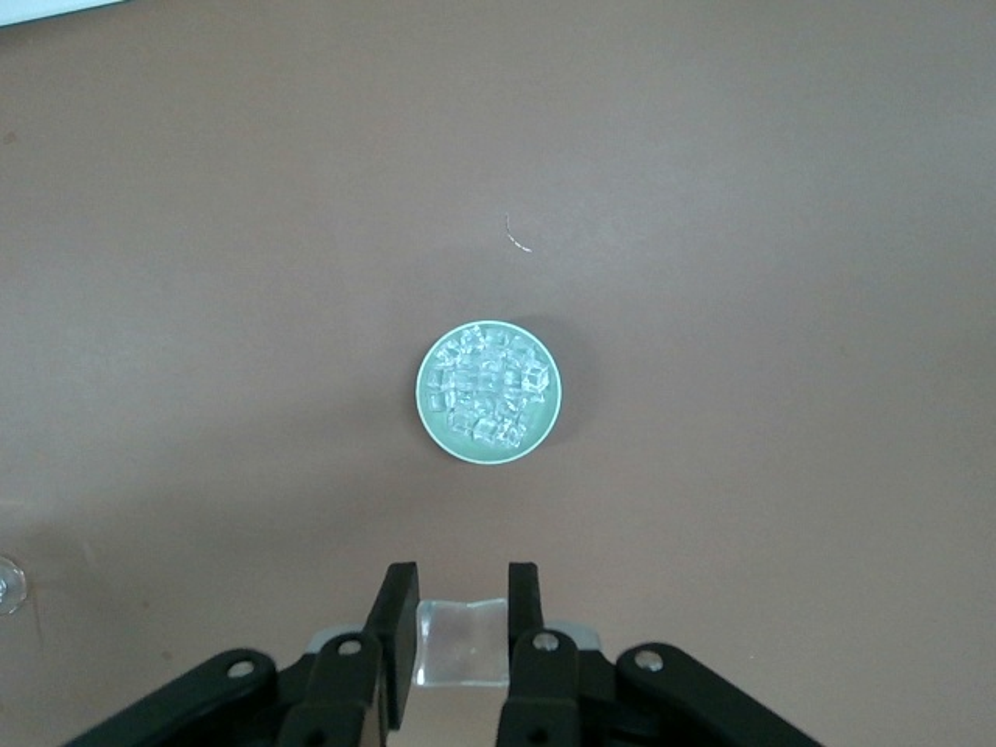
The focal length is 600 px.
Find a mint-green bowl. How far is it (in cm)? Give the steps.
Location: (458, 444)
Edge pixels: (416, 392), (561, 392)
Span in pixels = 561 − 416 = 145 px
True span ≈ 13.5 cm
Depth = focal length × true span ÷ span in pixels = 600 × 13.5 ÷ 145 = 55.9 cm
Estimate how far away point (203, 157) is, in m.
0.586
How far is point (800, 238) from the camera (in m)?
0.590
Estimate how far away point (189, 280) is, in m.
0.600
